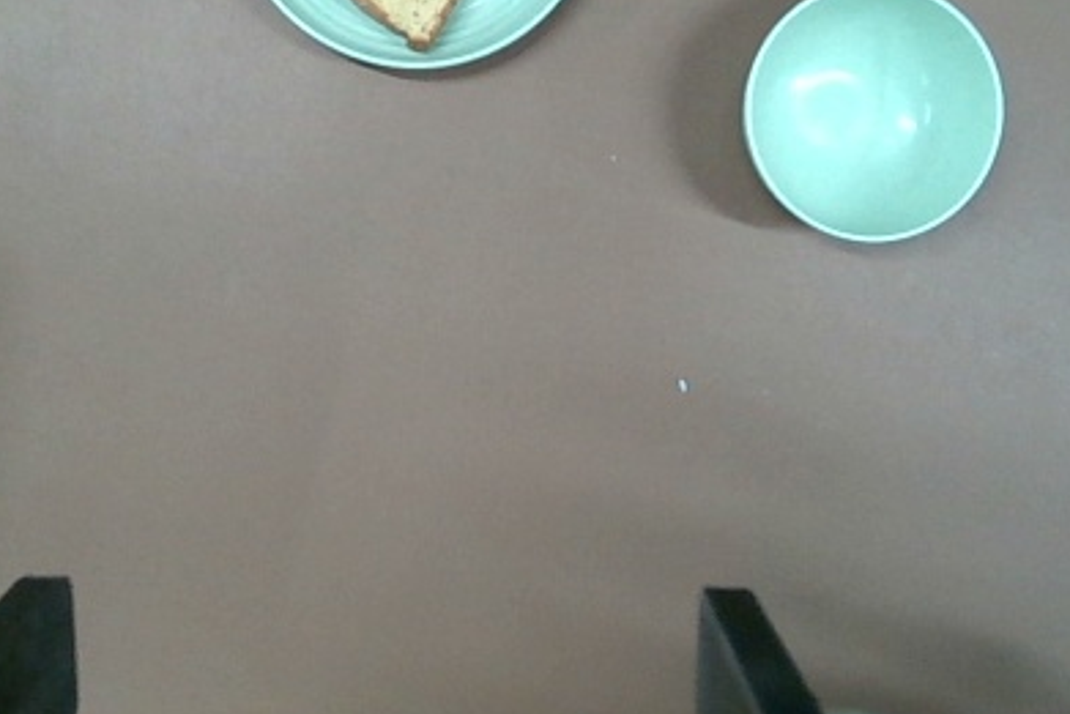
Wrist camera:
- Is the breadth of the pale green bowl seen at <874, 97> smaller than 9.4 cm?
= nope
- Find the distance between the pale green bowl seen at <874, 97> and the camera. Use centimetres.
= 58
